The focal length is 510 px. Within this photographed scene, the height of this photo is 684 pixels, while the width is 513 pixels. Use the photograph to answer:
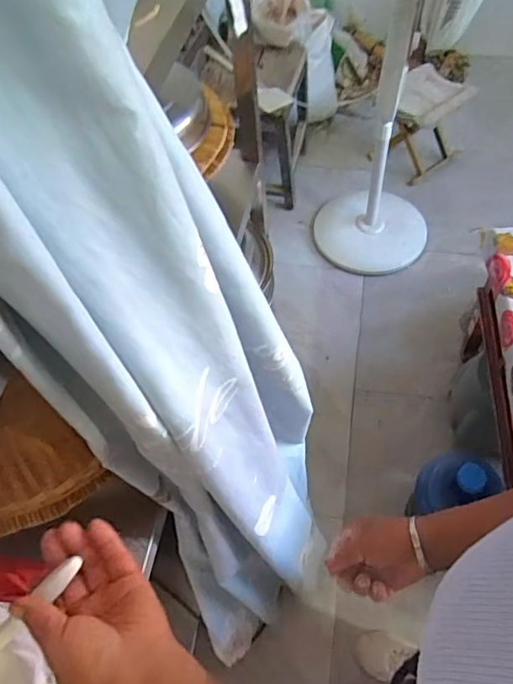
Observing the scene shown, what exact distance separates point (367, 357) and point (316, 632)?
0.761 meters

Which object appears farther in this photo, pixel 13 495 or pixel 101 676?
pixel 13 495

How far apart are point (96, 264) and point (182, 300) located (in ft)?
0.254

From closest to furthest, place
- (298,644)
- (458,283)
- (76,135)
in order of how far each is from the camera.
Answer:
(76,135) < (298,644) < (458,283)

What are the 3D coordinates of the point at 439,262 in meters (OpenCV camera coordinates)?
(0.656, -0.285, 1.747)

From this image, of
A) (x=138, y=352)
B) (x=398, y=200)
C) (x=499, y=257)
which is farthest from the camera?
(x=398, y=200)

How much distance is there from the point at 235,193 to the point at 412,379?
2.491 feet

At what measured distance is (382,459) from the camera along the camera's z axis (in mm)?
1379

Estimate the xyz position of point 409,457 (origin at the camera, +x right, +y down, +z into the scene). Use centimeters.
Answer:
(42.5, 31.3, 137.1)

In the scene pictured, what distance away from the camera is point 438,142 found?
1962mm

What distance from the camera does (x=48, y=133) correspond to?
0.278 m

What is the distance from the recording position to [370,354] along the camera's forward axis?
158.9cm

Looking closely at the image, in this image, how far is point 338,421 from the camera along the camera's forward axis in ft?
4.912

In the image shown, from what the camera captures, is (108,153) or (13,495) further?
(13,495)

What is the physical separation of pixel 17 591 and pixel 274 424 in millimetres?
390

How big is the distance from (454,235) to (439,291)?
0.831 ft

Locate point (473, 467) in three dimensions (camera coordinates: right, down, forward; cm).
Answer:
(44.2, 25.2, 100.0)

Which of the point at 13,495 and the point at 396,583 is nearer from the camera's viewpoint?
the point at 396,583

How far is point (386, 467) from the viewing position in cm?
136.6

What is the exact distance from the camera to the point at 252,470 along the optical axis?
0.669 m

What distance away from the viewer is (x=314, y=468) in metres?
1.462

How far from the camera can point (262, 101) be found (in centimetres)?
158.8

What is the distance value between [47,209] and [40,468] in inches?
15.38
